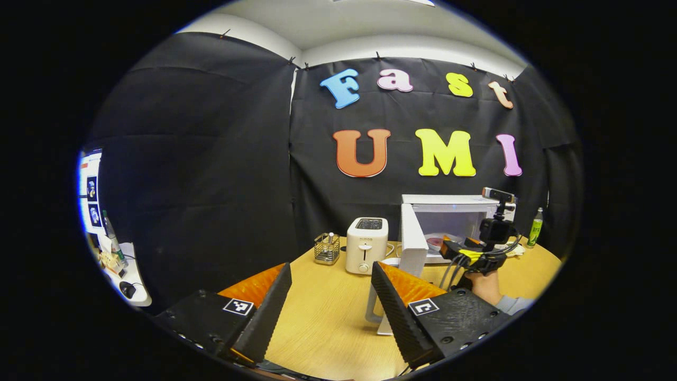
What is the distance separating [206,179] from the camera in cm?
56.9

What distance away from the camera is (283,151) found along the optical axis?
86.5cm

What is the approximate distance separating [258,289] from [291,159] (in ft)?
3.045

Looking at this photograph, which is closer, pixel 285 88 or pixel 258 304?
pixel 258 304

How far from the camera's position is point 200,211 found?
1.808 feet

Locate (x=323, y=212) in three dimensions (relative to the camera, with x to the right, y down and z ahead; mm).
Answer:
(-73, 121, 920)

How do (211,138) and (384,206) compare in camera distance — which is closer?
(211,138)

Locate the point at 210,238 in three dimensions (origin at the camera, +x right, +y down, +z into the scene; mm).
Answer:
(-570, 233, 576)

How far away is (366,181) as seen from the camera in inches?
33.50

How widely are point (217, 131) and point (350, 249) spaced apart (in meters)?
0.782

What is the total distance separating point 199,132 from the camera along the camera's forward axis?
51.5 centimetres

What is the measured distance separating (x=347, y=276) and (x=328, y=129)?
82.0 cm

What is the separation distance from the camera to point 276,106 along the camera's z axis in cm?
80.4

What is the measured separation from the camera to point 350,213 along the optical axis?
0.874 m

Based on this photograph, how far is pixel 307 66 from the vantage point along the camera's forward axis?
0.913 m

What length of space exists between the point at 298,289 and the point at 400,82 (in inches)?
48.58

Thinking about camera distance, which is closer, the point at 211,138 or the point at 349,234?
the point at 349,234

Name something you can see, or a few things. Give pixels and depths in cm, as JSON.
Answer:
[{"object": "open door", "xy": [412, 238], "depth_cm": 18.6}, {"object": "microwave oven", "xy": [449, 209], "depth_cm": 40.2}, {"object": "toaster", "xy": [366, 244], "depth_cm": 43.6}]
